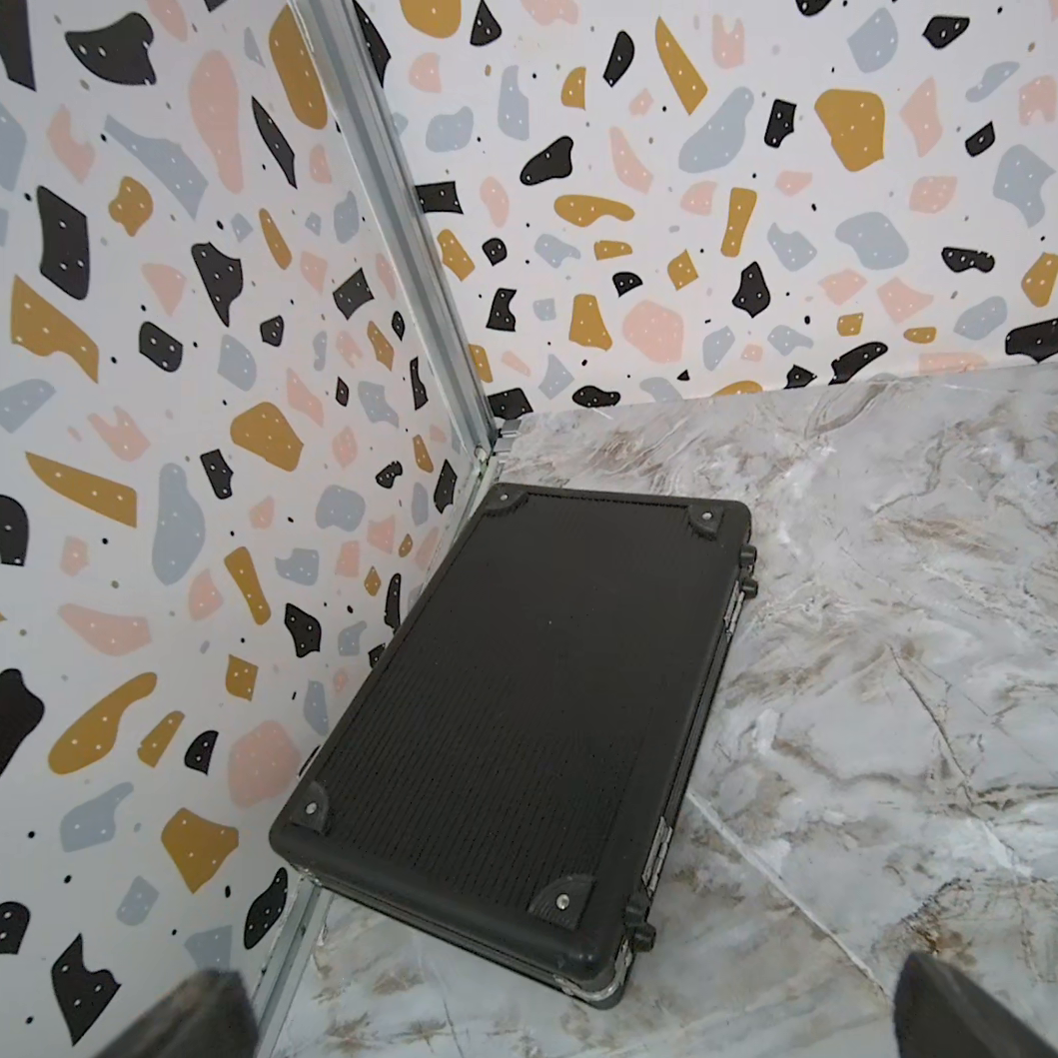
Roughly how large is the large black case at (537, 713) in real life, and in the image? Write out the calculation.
Actual size ≈ 28.6 cm
Opposite edges: (439, 936), (634, 495)
Size in the image = √((634 - 439)² + (936 - 495)²) = 482 px
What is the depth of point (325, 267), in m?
0.489
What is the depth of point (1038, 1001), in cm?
29.4
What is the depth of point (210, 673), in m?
0.402
